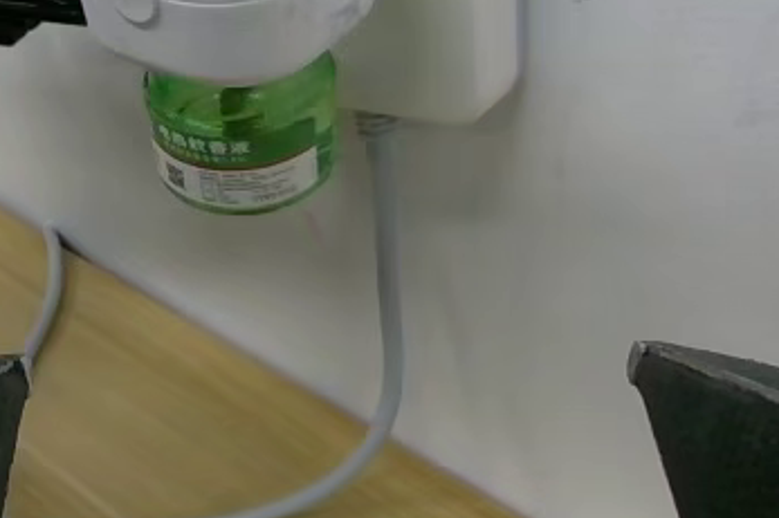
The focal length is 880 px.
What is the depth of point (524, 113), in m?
0.261
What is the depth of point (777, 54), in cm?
20.9
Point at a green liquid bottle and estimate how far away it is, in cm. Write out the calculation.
Position in the image: (250, 151)
Opposite edges: (157, 150), (335, 129)
Span in pixels = sqrt((335 - 157)^2 + (150 - 129)^2) = 179 px
Real span ≈ 4.3 cm
Distance from the camera = focal length * real span / span in pixels = 880 * 4.3 / 179 = 21.1 cm
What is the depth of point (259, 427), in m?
0.406
